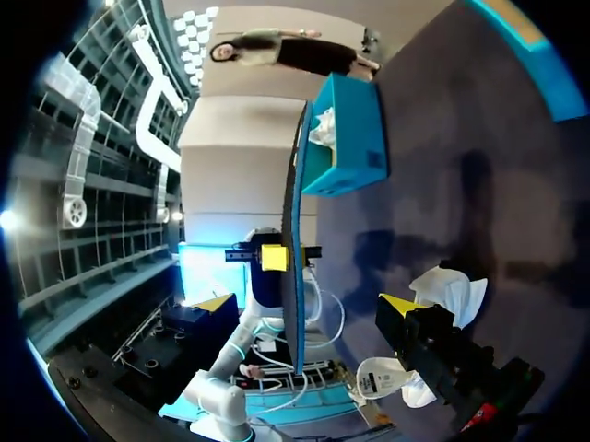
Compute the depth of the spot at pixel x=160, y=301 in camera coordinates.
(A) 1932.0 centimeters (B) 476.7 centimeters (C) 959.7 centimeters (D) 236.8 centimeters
(B)
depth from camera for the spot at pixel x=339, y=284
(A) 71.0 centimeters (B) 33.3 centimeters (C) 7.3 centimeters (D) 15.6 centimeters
(A)
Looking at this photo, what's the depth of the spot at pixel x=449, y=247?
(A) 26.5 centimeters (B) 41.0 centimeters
(A)
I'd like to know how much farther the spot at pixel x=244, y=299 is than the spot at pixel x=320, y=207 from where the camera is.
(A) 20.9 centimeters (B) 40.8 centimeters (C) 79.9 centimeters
(C)
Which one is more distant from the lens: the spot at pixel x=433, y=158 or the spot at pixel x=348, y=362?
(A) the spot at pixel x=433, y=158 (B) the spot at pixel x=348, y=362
(B)
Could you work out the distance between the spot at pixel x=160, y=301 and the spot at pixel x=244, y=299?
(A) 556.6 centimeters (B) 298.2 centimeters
(A)
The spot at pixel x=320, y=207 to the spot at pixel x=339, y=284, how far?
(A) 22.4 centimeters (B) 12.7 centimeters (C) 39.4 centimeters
(C)
